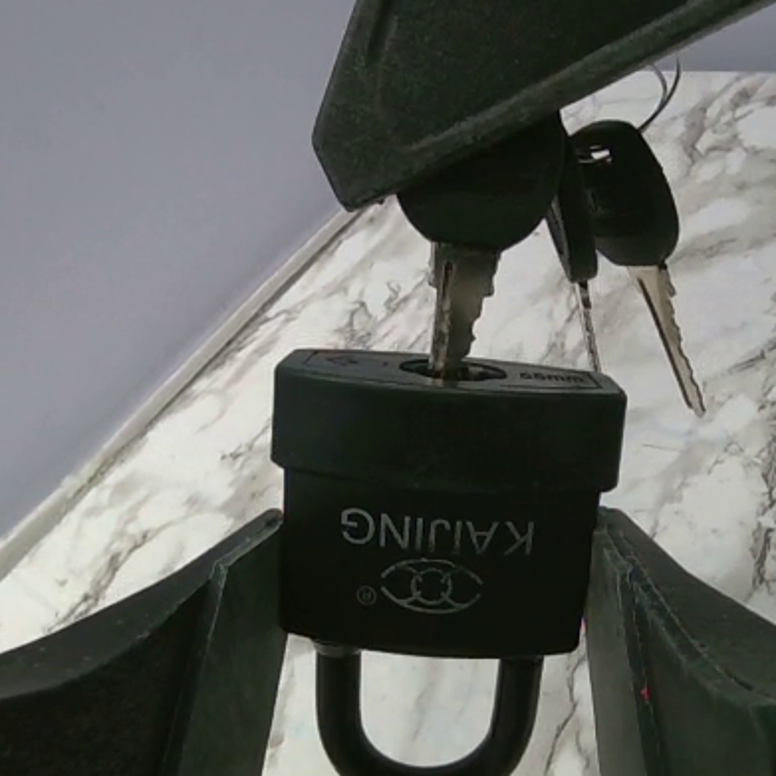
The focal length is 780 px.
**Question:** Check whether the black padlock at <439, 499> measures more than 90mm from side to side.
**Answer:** Nope.

